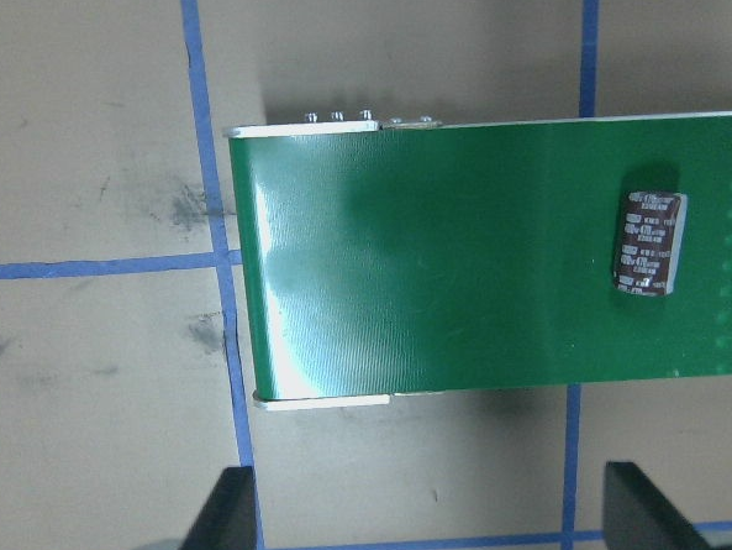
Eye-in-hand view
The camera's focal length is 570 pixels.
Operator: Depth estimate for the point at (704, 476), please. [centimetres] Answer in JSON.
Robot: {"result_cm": 43.3}
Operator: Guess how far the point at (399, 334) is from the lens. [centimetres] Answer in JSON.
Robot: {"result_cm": 33.1}
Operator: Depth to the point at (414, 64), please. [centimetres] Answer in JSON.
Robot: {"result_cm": 35.4}
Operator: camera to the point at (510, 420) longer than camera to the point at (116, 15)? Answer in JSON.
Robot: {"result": true}
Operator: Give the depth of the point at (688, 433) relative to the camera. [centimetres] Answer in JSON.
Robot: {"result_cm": 42.3}
